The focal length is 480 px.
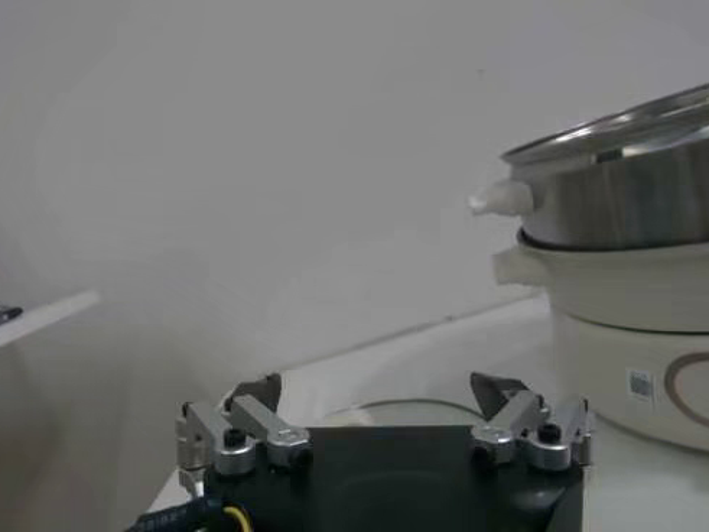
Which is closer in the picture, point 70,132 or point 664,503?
point 664,503

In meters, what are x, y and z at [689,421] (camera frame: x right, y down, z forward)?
(0.208, 0.096, 0.292)

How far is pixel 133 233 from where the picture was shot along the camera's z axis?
2.285 ft

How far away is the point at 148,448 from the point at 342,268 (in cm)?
44.0

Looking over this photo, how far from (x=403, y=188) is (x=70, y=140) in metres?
0.482

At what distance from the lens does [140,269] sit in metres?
0.707

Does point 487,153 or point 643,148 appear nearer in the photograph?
point 643,148

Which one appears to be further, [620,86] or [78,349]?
[78,349]

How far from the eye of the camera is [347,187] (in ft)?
2.203

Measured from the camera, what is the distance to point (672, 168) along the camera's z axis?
25.2cm

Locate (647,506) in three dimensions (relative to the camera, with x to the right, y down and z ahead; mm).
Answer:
(178, 146, 284)

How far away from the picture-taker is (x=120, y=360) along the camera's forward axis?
736mm

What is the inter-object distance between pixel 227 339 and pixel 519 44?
58.4 cm

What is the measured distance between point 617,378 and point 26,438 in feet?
2.858

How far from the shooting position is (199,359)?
731 millimetres

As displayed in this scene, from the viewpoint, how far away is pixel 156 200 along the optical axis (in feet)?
2.250

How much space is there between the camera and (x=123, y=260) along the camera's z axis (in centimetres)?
70.5

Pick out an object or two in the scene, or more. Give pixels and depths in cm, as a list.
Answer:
- steamer (666,159): 25.3 cm
